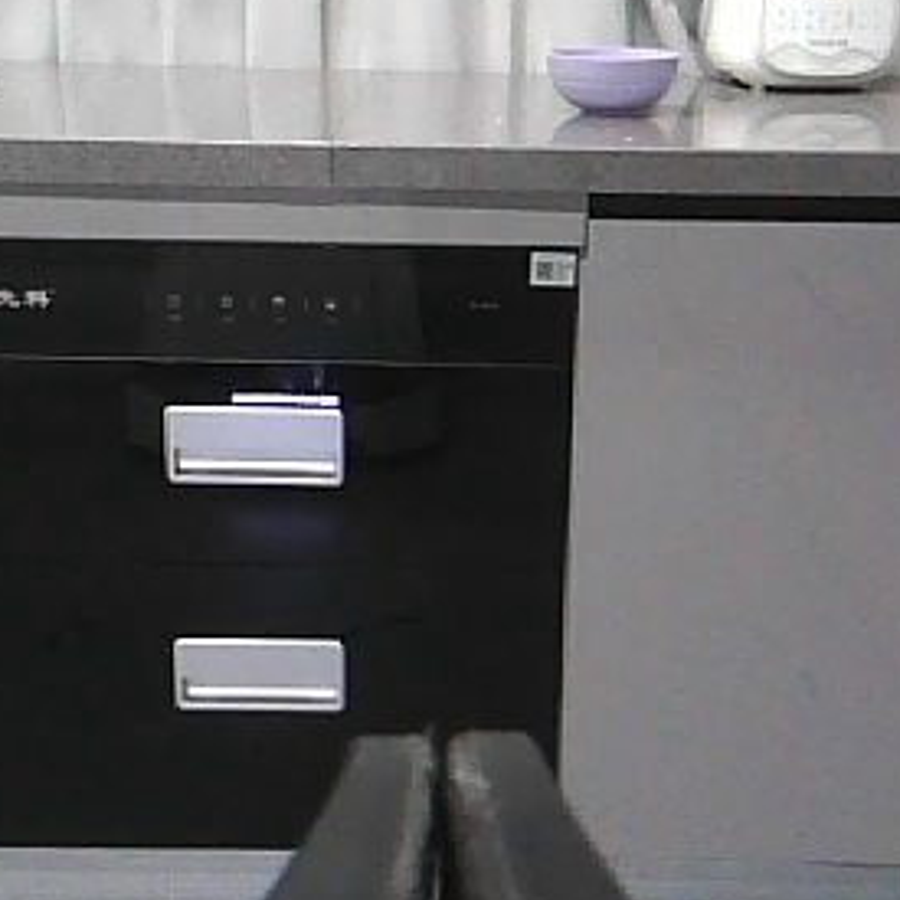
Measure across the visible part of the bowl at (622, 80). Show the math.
True size: about 11.3 cm
Opposite edges: (554, 80), (672, 80)
Apparent size = 672 - 554 = 118 px
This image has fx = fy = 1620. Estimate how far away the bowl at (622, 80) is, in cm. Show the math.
Distance = focal length * true size / apparent size = 1620 * 11.3 / 118 = 155.1 cm
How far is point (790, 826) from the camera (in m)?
1.643
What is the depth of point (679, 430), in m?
1.491
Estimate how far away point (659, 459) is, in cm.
150.1
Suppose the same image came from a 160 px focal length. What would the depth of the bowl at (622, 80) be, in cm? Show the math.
Distance = focal length * true size / apparent size = 160 * 11.3 / 118 = 15.3 cm
